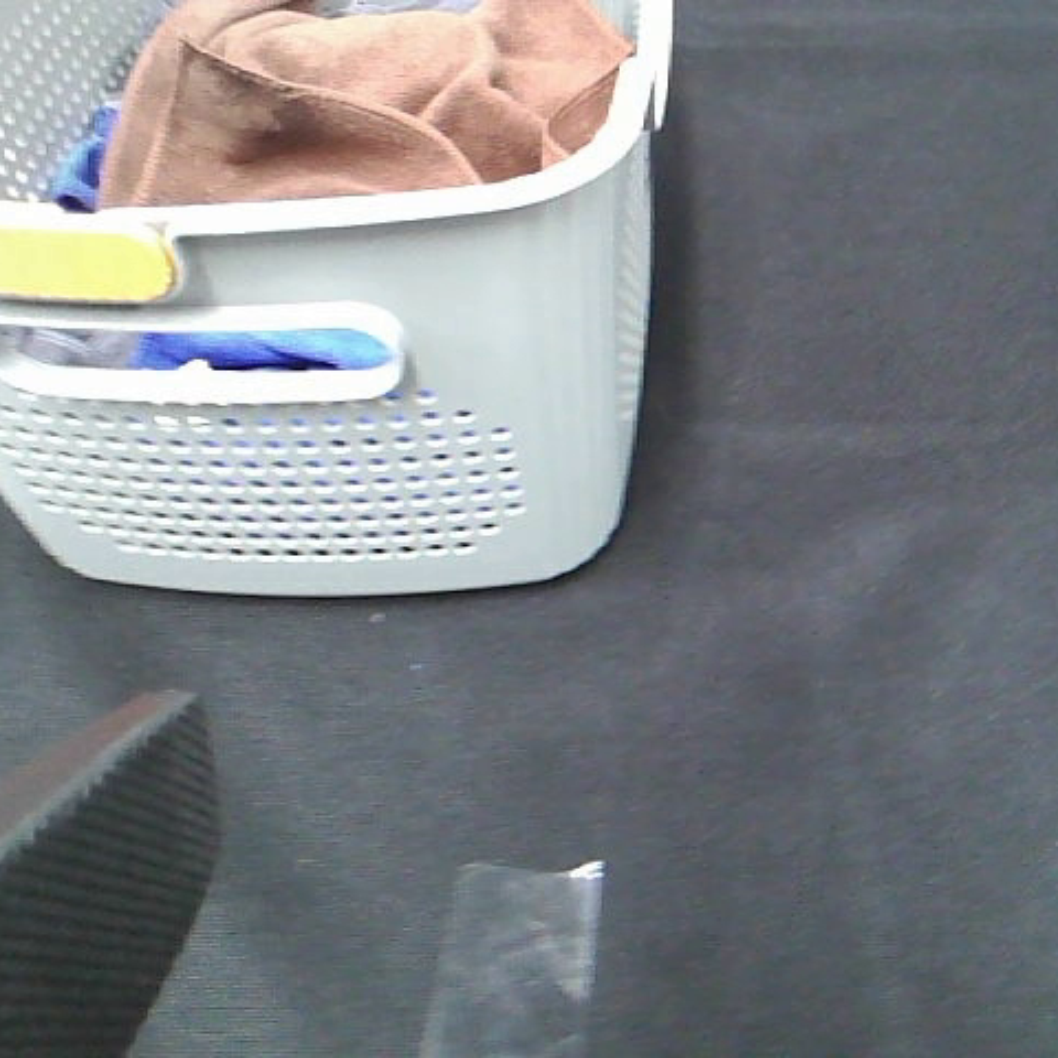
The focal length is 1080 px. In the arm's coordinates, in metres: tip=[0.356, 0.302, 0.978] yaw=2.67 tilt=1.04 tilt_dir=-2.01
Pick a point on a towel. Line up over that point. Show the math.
Towel: at (362, 102)
Spot straight below the gripper: below the picture
Offset right in the picture ≈ -0.114 m
Offset up in the picture ≈ 0.336 m
Picture right, in the arm's axes = (cos(yaw), sin(yaw)) = (cos(2.67), sin(2.67)) = (-0.891, 0.454)
Picture up, in the arm's axes = (-sin(yaw), cos(yaw)) = (-0.454, -0.891)
Move = offset right · picture right + offset up · picture up = -0.114 · (-0.891, 0.454) + 0.336 · (-0.454, -0.891) = (-0.051, -0.351) m
New position = tip + move = (0.356, 0.302) + (-0.051, -0.351) = (0.305, -0.049) m
Distance to move = √((-0.051)² + (-0.351)²) = 0.355 m
Lined up already (within 0.02 m)? 0.355 ≥ 0.02, so no
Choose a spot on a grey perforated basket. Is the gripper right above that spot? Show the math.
Grey perforated basket: at (538, 378)
Spot straight below the gripper: below the picture
Offset right in the picture ≈ -0.035 m
Offset up in the picture ≈ 0.183 m
Picture right, in the arm's axes = (cos(yaw), sin(yaw)) = (cos(2.67), sin(2.67)) = (-0.891, 0.454)
Picture up, in the arm's axes = (-sin(yaw), cos(yaw)) = (-0.454, -0.891)
Move = offset right · picture right + offset up · picture up = -0.035 · (-0.891, 0.454) + 0.183 · (-0.454, -0.891) = (-0.052, -0.179) m
New position = tip + move = (0.356, 0.302) + (-0.052, -0.179) = (0.304, 0.123) m
Distance to move = √((-0.052)² + (-0.179)²) = 0.186 m
Lined up (within 0.02 m)? 0.186 ≥ 0.02, so no
